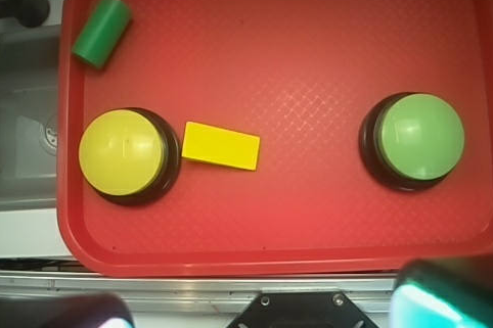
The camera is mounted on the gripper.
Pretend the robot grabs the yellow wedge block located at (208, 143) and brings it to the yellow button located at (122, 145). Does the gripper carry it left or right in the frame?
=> left
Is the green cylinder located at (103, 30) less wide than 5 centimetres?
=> yes
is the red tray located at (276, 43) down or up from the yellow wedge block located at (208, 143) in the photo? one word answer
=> up
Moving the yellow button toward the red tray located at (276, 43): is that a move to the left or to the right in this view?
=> right
